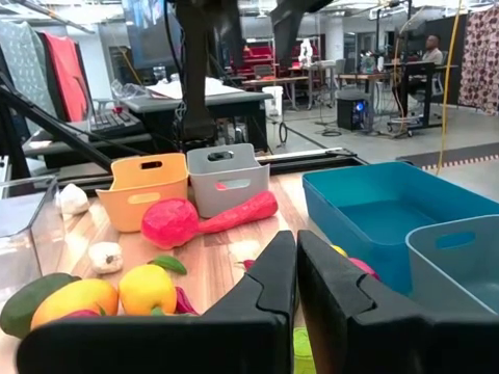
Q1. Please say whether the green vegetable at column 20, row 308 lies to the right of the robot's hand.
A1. nope

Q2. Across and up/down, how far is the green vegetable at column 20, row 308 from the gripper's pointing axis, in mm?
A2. The gripper should go 237 millimetres to the left and 156 millimetres down.

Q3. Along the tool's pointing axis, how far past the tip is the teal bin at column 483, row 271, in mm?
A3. Around 210 millimetres to go.

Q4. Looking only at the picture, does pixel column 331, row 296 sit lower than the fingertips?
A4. Yep.

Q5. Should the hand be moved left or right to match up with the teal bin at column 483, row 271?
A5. right

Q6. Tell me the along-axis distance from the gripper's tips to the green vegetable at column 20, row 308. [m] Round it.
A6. Estimated 0.16 metres.

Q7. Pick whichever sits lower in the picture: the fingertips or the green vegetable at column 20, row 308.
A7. The green vegetable at column 20, row 308 is lower in the picture.

